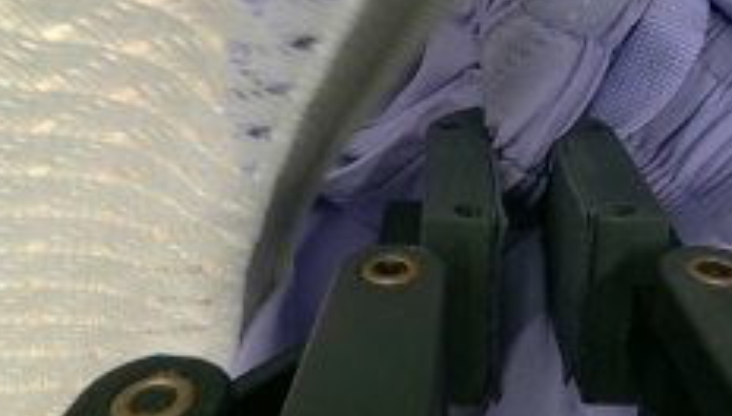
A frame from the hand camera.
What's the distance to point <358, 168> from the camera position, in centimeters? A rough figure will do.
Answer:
About 10cm from the camera.
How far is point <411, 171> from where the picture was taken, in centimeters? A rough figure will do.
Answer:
I'd say 10cm.
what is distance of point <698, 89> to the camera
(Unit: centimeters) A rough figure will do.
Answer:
About 10cm.
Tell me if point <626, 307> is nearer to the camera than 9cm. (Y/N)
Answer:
Y.
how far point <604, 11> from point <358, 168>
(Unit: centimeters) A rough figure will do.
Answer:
It's about 4cm.
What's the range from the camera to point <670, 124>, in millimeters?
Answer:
The camera is 100mm from point <670, 124>.
